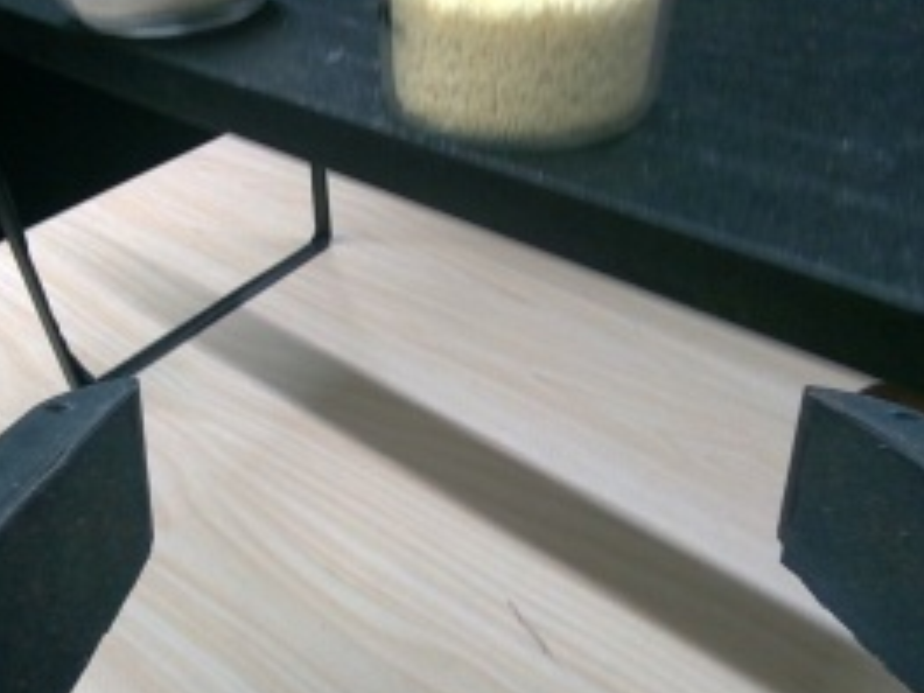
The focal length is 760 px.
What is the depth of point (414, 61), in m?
0.147
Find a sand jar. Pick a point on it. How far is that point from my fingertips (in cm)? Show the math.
Where the fingertips would meet: at (454, 411), depth ~ 11.2 cm
Sand jar: at (526, 26), depth ~ 13.3 cm
Forward = object depth - fingertip depth = 13.3 - 11.2 = 2.1 cm
Right of the fingertips ~ 1.4 cm
Down from the fingertips ~ -6.6 cm
Distance = sqrt(forward**2 + right**2 + down**2) = sqrt(2.1**2 + 1.4**2 + (-6.6)**2) = 7.1 cm
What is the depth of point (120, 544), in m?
0.088
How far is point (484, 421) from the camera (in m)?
0.397
